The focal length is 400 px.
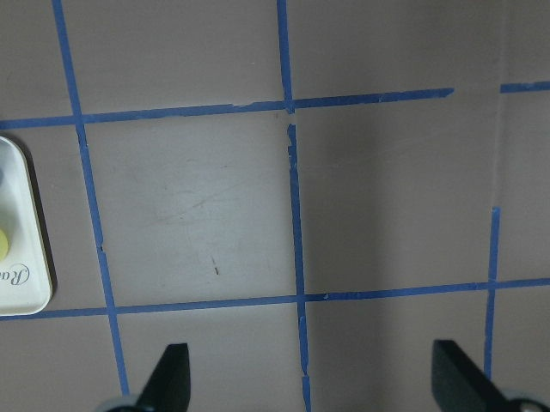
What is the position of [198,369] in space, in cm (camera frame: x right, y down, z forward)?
(-10.5, 21.6, 53.0)

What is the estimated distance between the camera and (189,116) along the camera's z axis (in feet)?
1.486

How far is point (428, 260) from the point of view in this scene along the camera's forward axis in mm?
495

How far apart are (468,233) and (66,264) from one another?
1.631 ft

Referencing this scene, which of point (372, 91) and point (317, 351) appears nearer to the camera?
point (372, 91)

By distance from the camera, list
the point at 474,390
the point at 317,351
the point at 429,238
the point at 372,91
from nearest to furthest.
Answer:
1. the point at 474,390
2. the point at 372,91
3. the point at 429,238
4. the point at 317,351

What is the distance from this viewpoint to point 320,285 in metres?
0.502

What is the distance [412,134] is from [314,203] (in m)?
0.139

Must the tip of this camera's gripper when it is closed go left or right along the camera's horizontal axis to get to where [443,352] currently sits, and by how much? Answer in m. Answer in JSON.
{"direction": "right", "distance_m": 0.044}

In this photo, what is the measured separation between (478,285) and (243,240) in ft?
0.988

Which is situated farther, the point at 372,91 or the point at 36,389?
the point at 36,389

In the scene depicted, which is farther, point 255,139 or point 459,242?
point 459,242

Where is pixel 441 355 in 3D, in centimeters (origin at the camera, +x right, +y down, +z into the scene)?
(5.6, 5.1, 13.7)

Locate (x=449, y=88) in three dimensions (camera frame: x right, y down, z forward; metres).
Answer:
(0.194, -0.134, 0.447)

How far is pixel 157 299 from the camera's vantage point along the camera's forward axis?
1.660 feet

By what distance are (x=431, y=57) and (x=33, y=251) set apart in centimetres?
52.0

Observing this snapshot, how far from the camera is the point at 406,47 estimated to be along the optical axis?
0.437 meters

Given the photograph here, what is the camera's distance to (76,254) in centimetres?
49.1

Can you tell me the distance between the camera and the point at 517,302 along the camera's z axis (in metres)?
0.509

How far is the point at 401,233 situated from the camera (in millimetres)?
487

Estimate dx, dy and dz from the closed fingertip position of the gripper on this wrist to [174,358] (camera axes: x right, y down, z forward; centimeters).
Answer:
(-4.7, -0.7, -2.8)

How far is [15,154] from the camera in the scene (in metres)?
0.458

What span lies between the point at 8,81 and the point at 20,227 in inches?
6.70

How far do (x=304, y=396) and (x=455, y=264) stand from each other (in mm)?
266

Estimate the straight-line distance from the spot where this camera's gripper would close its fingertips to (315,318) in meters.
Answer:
0.365

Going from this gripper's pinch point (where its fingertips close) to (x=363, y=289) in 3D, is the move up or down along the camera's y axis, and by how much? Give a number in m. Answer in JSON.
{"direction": "down", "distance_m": 0.047}

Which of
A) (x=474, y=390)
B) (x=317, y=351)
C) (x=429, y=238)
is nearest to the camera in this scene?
(x=474, y=390)
